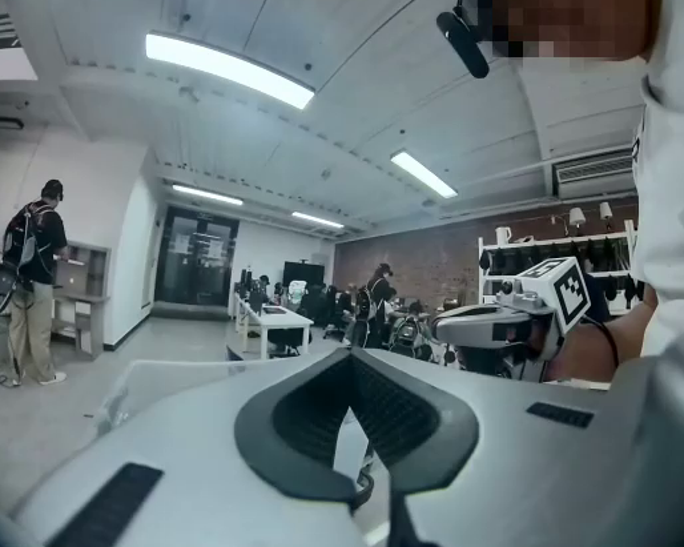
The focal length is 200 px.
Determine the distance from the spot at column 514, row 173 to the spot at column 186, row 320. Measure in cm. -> About 674.2 cm
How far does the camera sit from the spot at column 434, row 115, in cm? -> About 148.8 cm
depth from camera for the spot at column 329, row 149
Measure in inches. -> About 86.4 in
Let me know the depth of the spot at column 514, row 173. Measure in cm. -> About 202.8 cm
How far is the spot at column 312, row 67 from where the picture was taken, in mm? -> About 1101 mm
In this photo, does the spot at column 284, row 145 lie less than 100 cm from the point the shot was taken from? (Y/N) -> N
